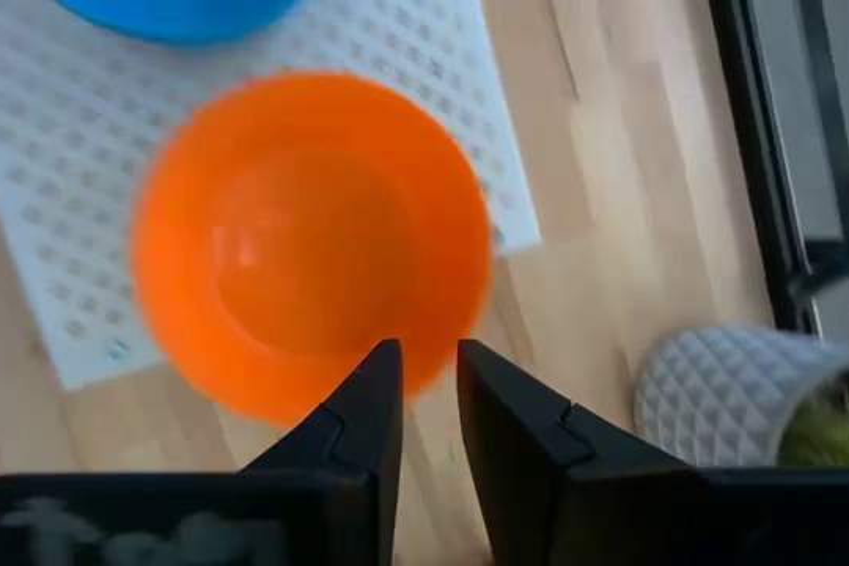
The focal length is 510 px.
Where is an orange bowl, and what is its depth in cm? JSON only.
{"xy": [312, 253], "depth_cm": 19.8}
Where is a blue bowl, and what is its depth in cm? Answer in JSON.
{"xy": [186, 22], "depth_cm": 16.3}
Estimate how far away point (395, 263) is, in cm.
19.9
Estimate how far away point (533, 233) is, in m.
0.239
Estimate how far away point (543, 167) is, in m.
0.379
